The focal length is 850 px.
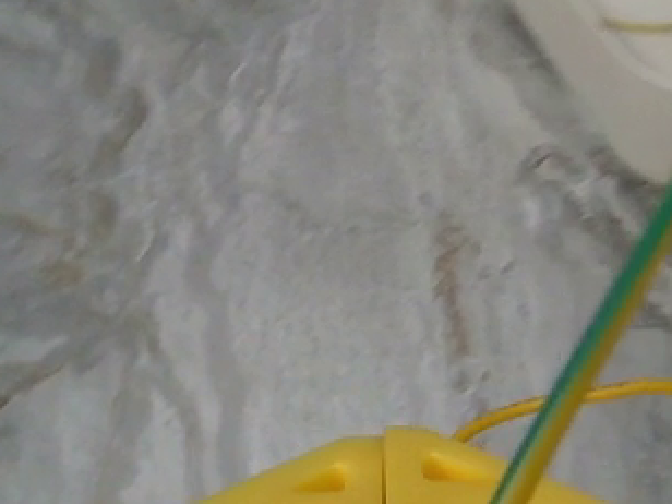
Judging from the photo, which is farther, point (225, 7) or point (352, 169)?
point (225, 7)

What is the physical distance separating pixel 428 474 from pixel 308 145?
34.6cm

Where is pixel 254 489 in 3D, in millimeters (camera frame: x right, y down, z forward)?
(-7, 22, 81)

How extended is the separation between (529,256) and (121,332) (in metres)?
0.180

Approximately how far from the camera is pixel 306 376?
355mm

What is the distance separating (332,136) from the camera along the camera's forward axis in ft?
1.384

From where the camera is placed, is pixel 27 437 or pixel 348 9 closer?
pixel 27 437

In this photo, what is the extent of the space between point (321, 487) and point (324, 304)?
289mm

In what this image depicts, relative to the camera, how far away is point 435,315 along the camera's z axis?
361mm

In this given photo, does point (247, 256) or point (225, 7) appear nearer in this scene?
point (247, 256)

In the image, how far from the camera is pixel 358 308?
367 millimetres

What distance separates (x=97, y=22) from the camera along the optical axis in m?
0.497

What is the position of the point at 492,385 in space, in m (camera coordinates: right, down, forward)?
(0.061, 0.052, 0.340)

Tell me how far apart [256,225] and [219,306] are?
4.3 centimetres

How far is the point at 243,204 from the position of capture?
407 millimetres

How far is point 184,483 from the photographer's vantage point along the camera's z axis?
338 mm

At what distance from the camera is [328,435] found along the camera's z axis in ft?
1.114

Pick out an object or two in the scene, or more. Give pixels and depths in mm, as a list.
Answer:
- tray (653, 97): 320 mm
